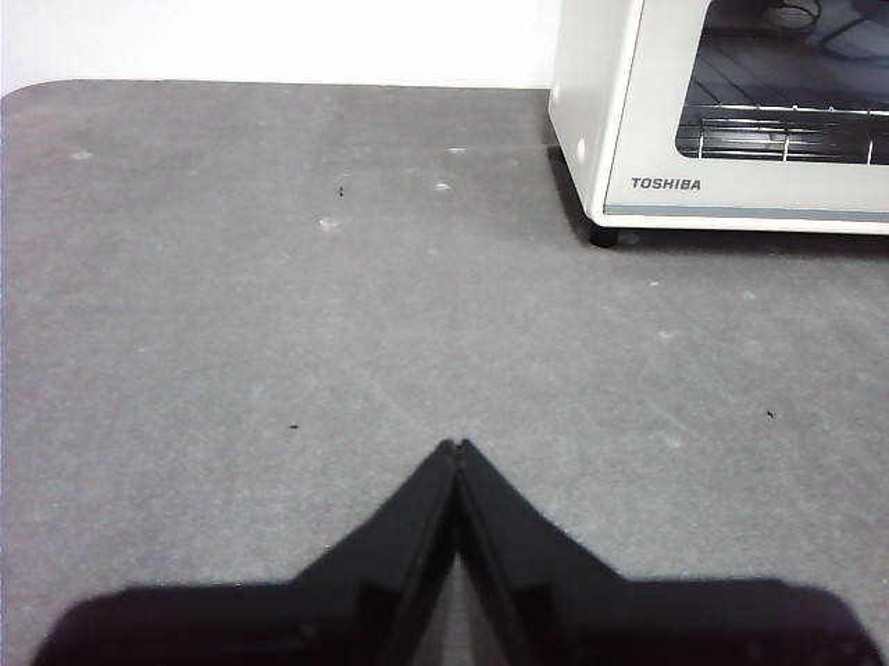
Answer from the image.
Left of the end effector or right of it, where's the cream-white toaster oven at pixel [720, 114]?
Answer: The answer is right.
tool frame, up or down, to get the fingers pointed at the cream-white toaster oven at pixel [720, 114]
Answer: Go up.
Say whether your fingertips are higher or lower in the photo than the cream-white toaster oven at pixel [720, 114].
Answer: In the photo, the fingertips appear lower than the cream-white toaster oven at pixel [720, 114].
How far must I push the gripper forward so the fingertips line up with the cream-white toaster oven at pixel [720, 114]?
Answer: Looks like 26.1cm.
